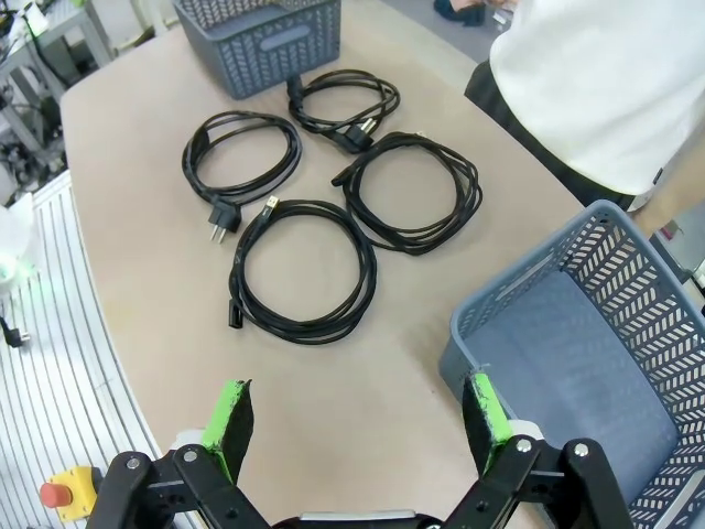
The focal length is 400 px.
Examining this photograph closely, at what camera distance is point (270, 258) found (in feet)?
1.492

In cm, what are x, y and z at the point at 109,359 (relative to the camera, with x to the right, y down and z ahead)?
(-38.7, 13.8, 54.3)

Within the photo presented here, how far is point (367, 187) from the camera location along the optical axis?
494 millimetres

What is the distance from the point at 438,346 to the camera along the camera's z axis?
1.333 ft

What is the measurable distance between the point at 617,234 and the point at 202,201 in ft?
1.614

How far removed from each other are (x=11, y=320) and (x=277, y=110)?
2.141ft

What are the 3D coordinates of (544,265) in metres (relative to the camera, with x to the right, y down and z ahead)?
(0.193, -0.008, 0.372)

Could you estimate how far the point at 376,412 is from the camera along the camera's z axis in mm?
379

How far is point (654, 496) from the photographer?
28.2 cm

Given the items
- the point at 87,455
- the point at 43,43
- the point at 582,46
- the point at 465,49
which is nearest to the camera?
the point at 582,46

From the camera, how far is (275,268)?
1.474ft

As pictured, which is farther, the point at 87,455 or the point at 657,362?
the point at 87,455

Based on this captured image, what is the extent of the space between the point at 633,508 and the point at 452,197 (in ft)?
1.424

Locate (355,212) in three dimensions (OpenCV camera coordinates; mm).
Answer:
(2, -72, 469)

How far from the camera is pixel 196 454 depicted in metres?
0.090

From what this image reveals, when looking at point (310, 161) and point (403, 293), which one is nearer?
point (403, 293)

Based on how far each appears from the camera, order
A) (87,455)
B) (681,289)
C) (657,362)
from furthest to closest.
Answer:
1. (87,455)
2. (657,362)
3. (681,289)

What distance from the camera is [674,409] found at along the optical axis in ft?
1.104

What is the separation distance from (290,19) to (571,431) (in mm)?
637

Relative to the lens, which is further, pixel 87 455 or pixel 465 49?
pixel 465 49

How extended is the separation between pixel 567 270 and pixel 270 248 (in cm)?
35.6

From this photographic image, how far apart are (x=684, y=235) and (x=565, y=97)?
960 millimetres

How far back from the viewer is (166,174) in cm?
51.8
